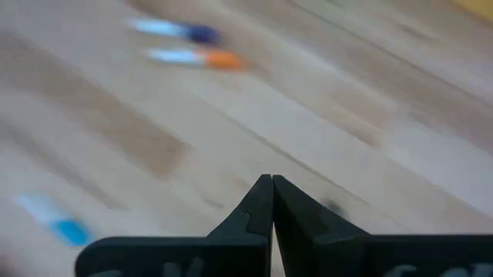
**Should the gripper go up or down in the onboard camera view so it's aimed squarely at the purple-capped marker seen at (x=197, y=33)?
A) down B) up**
B

**Should the gripper go up or down in the onboard camera view so it's aimed squarely at the orange-capped marker seen at (x=218, y=58)?
A) down B) up**
B

**State whether the purple-capped marker seen at (x=197, y=33) appears left or right of the gripper.
A) left B) right**
A

**So is the orange-capped marker seen at (x=218, y=58) left of the fingers, or right of them?
A) right B) left**
B

**Depth to the orange-capped marker seen at (x=218, y=58), please.
A) 6 inches B) 9 inches**
B

